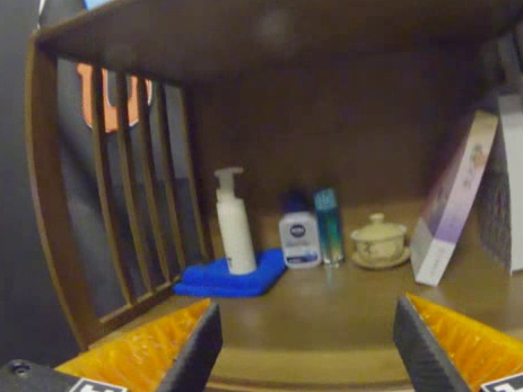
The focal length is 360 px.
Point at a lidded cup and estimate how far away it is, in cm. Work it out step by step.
Location: (378, 240)
Endpoints: (349, 241), (406, 241)
Span in pixels = 406 − 349 = 57 px
Real span ≈ 7.9 cm
Depth = focal length × real span ÷ span in pixels = 360 × 7.9 ÷ 57 = 49.9 cm
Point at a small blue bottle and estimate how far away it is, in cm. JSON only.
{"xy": [299, 237], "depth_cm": 53.7}
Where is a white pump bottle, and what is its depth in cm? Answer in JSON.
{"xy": [233, 221], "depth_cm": 52.2}
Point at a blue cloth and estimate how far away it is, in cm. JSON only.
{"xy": [228, 285], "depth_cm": 45.1}
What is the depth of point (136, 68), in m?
0.460
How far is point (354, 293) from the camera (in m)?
0.413
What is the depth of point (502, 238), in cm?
40.8
